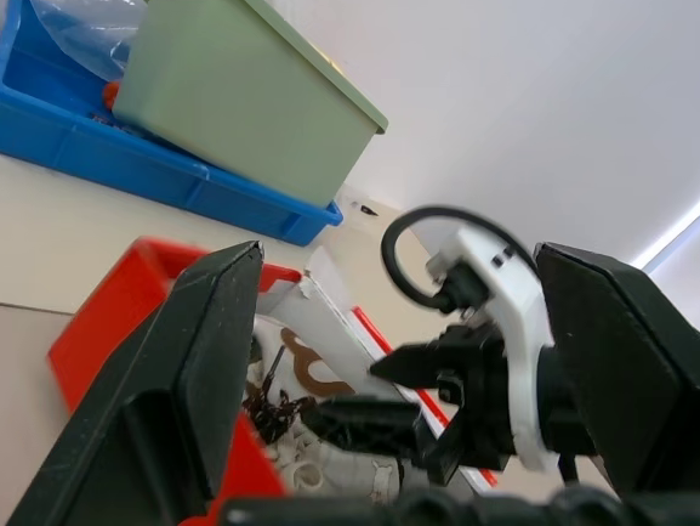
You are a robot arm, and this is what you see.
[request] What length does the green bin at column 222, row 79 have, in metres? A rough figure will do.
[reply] around 0.27 m
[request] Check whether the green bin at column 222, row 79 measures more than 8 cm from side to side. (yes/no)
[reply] yes
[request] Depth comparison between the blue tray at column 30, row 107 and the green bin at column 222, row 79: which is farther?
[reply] the green bin
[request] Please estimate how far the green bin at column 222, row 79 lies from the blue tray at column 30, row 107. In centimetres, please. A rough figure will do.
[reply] around 15 cm
